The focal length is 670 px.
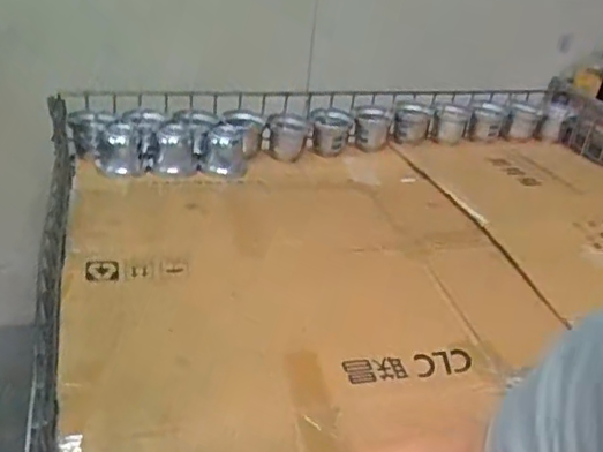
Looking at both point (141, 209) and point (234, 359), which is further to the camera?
point (141, 209)

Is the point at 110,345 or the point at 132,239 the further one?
the point at 132,239

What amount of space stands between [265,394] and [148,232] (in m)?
0.34

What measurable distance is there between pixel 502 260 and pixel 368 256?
22.1 centimetres

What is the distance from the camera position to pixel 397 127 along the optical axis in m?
1.39

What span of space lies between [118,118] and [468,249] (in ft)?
2.28

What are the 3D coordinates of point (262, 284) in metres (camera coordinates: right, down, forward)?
(-0.055, 0.082, 0.945)

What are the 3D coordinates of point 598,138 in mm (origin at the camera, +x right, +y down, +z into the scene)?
(655, -192, 1459)

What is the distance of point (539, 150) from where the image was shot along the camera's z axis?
1410 mm

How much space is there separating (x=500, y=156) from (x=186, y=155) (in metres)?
0.65

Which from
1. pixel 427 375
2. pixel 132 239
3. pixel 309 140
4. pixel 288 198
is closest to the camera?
pixel 427 375

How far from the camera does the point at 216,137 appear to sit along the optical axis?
1255 mm

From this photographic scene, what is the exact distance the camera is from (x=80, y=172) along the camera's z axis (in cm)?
117.6

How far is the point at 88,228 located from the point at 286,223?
312 mm

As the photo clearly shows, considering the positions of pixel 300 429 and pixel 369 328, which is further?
pixel 369 328

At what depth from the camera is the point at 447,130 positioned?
1.42 metres

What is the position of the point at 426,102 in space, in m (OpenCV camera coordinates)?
(0.263, -0.261, 1.405)

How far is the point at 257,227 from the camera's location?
108.0cm

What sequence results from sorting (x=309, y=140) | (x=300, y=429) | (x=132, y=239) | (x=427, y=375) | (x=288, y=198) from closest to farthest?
(x=300, y=429), (x=427, y=375), (x=132, y=239), (x=288, y=198), (x=309, y=140)

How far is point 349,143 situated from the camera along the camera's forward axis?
4.546 ft

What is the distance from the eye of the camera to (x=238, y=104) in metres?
1.34

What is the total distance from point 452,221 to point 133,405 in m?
0.64

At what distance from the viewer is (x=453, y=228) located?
1146 mm
